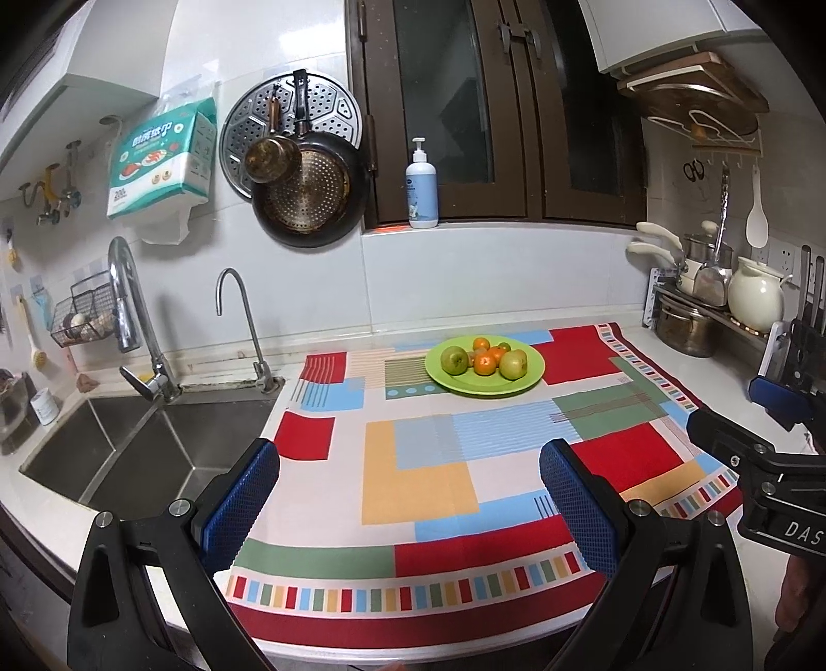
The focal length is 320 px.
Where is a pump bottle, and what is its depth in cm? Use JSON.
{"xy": [421, 193], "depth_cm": 55.7}
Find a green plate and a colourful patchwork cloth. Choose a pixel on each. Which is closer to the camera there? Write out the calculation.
Green plate: at (531, 374), depth ≈ 51.5 cm
Colourful patchwork cloth: at (428, 464), depth ≈ 37.6 cm
Depths: 37.6 < 51.5
Closer: colourful patchwork cloth
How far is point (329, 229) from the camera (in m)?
0.538
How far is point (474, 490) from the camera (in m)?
0.332
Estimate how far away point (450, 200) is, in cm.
62.3
